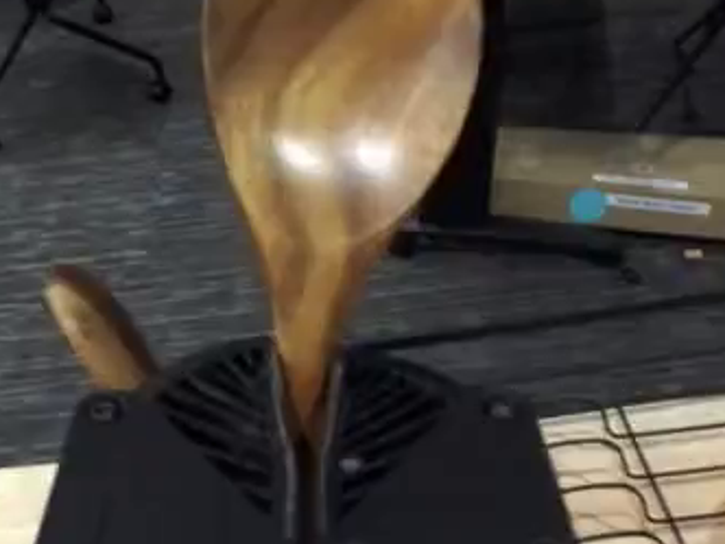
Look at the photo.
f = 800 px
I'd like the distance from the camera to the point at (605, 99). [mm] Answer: 2347mm
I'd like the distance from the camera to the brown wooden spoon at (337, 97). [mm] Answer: 181mm
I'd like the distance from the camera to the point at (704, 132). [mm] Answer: 2206mm
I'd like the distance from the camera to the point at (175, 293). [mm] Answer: 1816mm
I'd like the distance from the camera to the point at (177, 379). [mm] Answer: 163mm
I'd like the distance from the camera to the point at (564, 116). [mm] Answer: 2291mm
